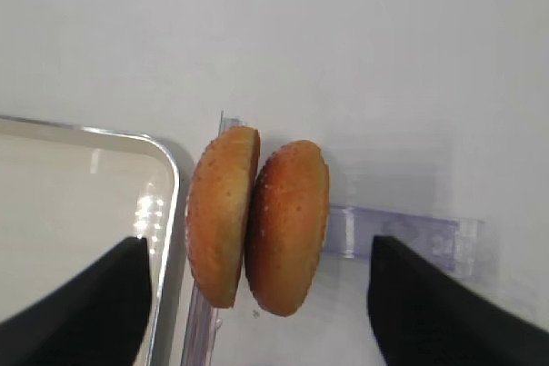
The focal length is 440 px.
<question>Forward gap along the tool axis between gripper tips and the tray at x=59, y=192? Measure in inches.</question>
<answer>6.8 in in the pointing direction.</answer>
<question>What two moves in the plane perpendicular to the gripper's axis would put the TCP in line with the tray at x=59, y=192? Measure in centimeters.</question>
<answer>Shift 13.5 cm to the left and 5.5 cm down.</answer>
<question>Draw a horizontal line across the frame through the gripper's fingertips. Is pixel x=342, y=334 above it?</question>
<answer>No.</answer>
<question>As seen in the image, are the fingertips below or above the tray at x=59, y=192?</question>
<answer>The fingertips appear below the tray at x=59, y=192 in the image.</answer>
